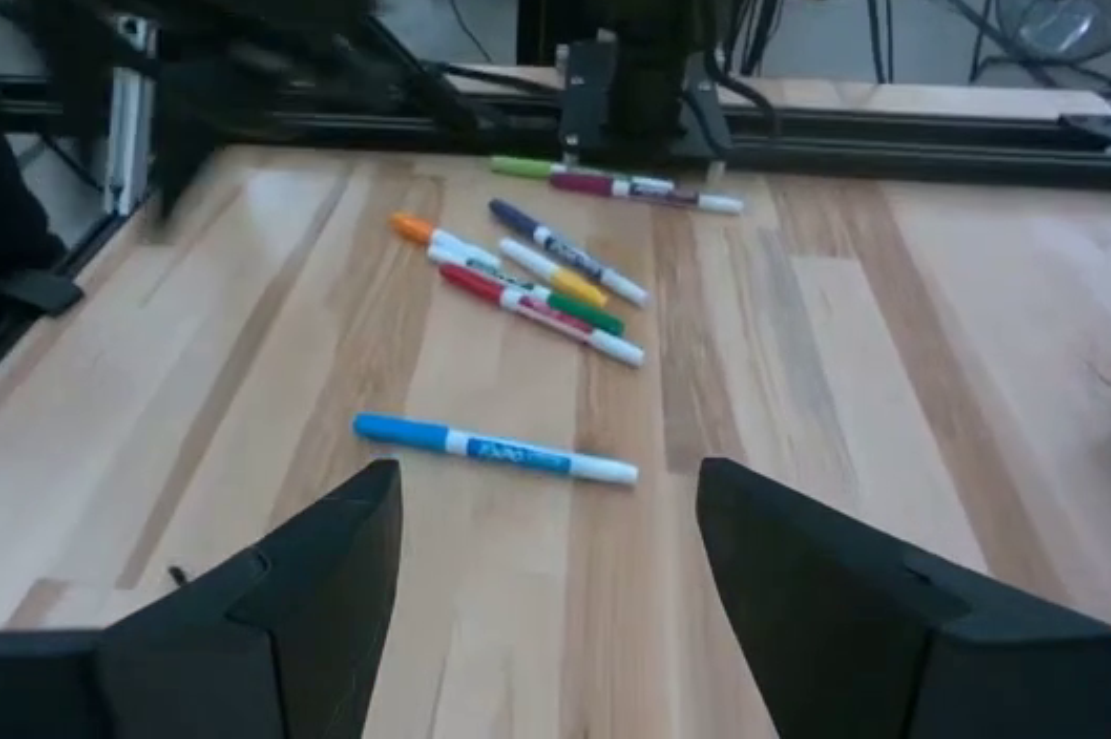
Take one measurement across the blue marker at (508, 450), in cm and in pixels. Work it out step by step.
Physical span ≈ 13.7 cm
Edge pixels: (351, 422), (637, 473)
Apparent span = √((637 - 351)² + (473 - 422)²) = 291 px
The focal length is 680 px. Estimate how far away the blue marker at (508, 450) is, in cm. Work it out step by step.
Distance = focal length · physical span / apparent span = 680 · 13.7 / 291 = 32.0 cm
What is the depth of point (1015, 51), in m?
2.579
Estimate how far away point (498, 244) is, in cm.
45.0
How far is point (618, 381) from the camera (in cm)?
36.2
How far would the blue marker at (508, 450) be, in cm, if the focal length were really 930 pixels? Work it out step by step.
Distance = focal length · physical span / apparent span = 930 · 13.7 / 291 = 43.8 cm
